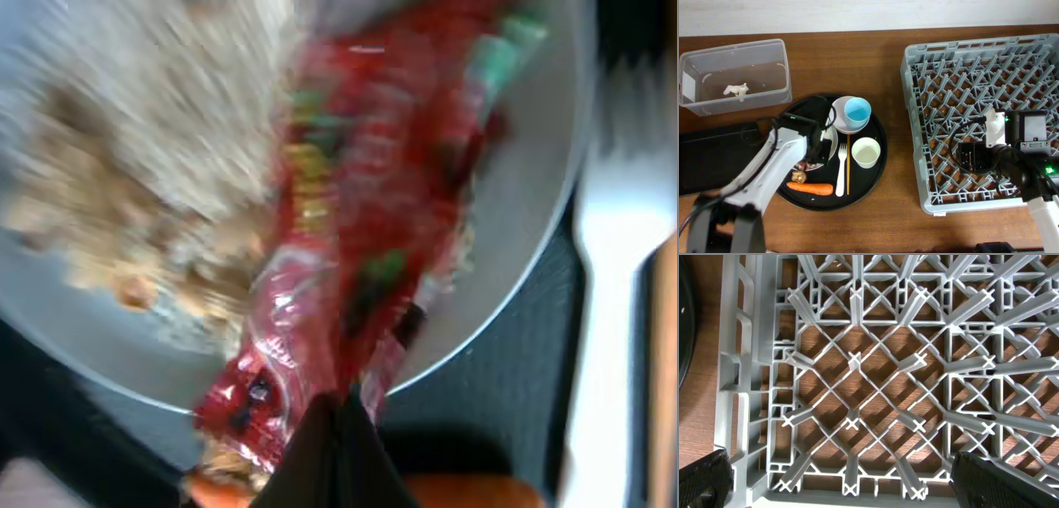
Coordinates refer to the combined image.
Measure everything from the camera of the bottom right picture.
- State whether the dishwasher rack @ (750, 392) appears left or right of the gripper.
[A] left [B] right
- A
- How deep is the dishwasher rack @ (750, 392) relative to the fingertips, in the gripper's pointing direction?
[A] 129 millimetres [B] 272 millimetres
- A
